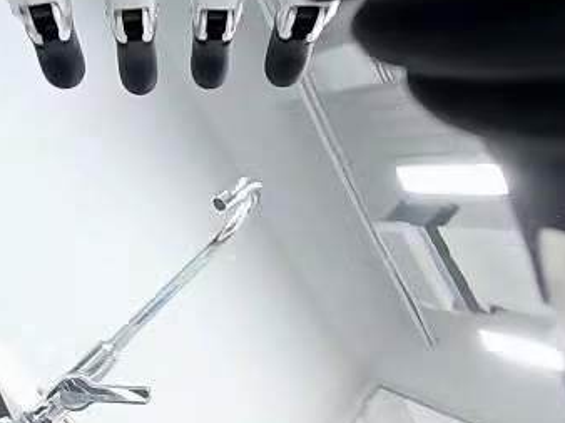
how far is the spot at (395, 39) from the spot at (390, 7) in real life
0.4 centimeters
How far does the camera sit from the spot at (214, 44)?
16.8 centimeters
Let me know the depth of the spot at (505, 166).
8.3 centimeters
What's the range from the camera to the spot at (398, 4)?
6.7 centimeters
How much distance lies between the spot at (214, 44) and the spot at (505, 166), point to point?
11.4 centimeters
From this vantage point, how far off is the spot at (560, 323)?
9.3 centimeters
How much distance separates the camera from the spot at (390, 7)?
6.8 centimeters
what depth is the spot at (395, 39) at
7.0 centimeters
